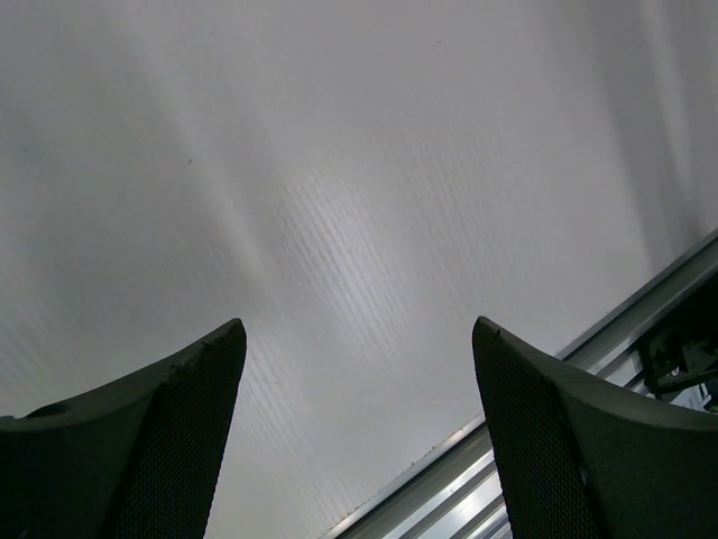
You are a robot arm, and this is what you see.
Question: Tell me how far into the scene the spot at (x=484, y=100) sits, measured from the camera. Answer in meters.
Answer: about 0.292 meters

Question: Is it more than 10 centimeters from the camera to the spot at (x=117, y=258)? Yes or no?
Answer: yes

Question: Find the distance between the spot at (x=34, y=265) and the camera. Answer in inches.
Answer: about 8.0 inches

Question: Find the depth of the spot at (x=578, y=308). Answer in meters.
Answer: about 0.343 meters

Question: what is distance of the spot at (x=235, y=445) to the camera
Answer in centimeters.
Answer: about 24.5 centimeters

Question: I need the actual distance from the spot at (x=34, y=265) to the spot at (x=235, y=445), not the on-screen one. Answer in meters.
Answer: about 0.135 meters

